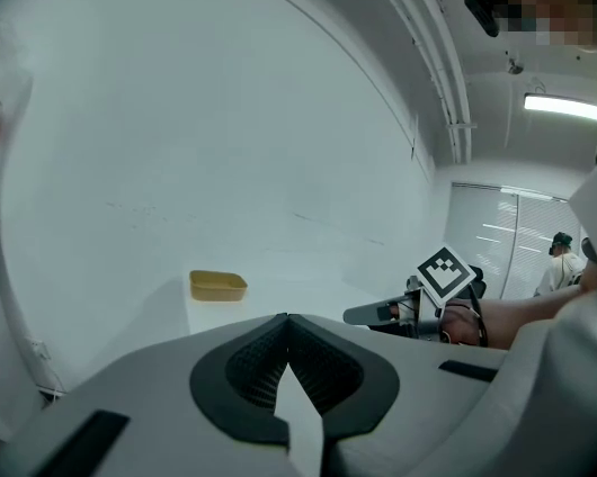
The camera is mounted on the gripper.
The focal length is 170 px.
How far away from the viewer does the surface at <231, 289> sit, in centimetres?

Approx. 47.0 cm

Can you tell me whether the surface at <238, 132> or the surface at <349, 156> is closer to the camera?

The surface at <238, 132>

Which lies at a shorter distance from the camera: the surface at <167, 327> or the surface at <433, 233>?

The surface at <167, 327>

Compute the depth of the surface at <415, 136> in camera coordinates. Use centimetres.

Approx. 170.0 cm

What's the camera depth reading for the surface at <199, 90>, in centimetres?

Approx. 40.9 cm

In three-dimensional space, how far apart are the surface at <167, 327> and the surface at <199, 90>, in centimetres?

Approx. 85.9 cm

